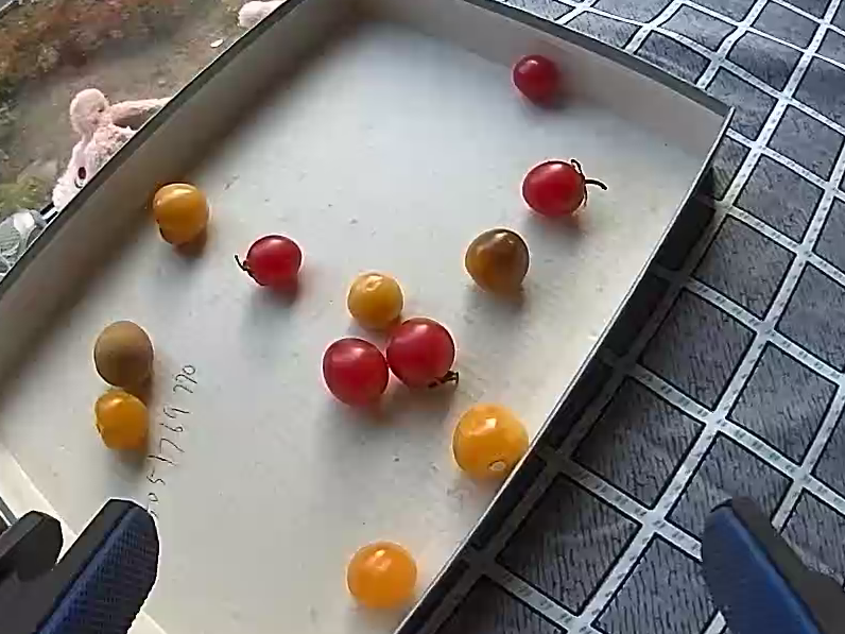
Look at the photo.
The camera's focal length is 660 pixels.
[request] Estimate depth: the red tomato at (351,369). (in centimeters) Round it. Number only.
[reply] 21
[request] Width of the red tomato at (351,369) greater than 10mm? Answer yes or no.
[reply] yes
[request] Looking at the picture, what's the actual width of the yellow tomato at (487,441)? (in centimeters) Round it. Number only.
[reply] 2
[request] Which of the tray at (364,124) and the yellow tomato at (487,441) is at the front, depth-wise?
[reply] yellow tomato
